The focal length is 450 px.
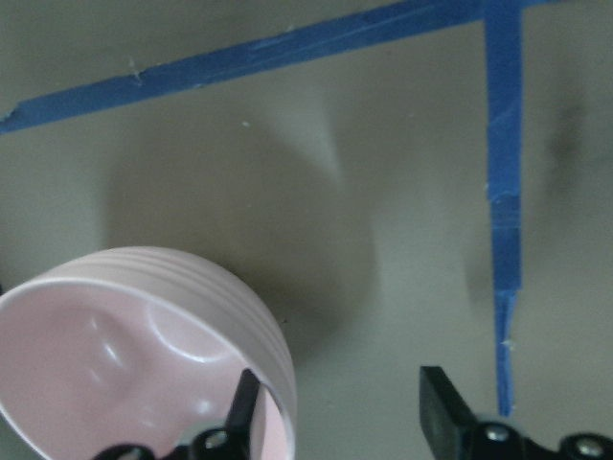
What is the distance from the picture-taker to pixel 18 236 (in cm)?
20.1

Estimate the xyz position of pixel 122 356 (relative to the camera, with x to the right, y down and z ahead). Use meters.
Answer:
(-0.081, 0.054, 0.195)

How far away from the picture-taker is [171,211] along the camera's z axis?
17.8 cm

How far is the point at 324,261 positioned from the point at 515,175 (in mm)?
75

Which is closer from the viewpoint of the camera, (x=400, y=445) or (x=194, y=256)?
(x=194, y=256)

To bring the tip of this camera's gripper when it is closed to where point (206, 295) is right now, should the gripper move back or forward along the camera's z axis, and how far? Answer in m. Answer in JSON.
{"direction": "back", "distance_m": 0.027}

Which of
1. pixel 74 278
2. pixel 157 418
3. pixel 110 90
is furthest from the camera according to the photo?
pixel 157 418

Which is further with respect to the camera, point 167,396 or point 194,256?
point 167,396

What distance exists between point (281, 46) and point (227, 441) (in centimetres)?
11.5

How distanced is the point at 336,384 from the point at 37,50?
181 millimetres

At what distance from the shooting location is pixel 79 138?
0.17 meters

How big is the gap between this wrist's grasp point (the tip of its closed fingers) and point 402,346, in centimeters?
4.0

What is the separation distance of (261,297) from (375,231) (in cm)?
5.9

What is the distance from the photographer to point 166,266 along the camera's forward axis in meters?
0.14

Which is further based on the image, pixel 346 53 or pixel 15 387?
pixel 15 387

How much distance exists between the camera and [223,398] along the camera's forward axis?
20.0 centimetres

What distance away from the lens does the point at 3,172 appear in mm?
186

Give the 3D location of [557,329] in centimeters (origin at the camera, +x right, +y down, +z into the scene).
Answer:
(9.6, 3.7, 17.0)

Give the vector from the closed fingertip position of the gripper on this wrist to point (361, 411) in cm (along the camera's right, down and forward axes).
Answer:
(1.3, 2.8, 5.1)

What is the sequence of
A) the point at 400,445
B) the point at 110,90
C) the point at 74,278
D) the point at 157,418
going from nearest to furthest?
the point at 74,278, the point at 110,90, the point at 157,418, the point at 400,445

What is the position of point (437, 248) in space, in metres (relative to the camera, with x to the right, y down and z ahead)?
(0.048, 0.006, 0.163)

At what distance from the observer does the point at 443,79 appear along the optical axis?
136 mm

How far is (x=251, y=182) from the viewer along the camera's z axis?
0.17 m

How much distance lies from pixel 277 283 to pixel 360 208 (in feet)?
0.16

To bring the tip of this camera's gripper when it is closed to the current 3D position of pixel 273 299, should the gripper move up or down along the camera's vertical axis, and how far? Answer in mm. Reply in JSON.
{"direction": "up", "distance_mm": 29}

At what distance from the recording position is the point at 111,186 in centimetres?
17.8
